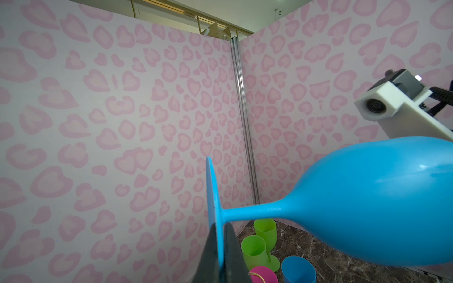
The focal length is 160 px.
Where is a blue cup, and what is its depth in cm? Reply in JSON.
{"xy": [298, 269], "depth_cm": 46.5}
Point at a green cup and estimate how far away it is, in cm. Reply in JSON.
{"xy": [255, 260], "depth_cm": 49.3}
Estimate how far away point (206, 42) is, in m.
0.750
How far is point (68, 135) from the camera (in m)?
0.417
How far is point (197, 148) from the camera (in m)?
0.709
